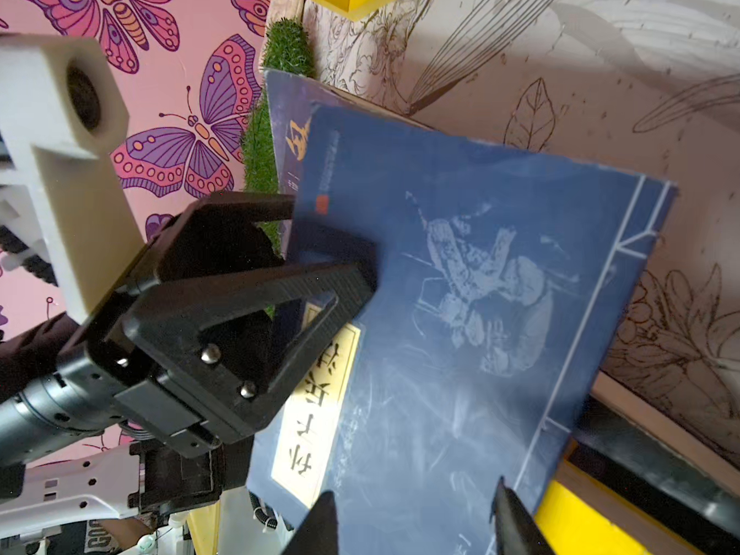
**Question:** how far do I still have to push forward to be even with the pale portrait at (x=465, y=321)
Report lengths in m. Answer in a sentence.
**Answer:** The approach-axis offset between the TCP and the pale portrait at (x=465, y=321) is 0.046 metres.

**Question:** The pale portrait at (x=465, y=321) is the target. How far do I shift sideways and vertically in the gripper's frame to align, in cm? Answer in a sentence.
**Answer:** The in-plane displacement from the gripper axis to the pale portrait at (x=465, y=321) amounts to 1.9 centimetres to the right and 2.6 centimetres up.

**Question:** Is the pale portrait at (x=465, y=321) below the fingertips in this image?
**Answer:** No.

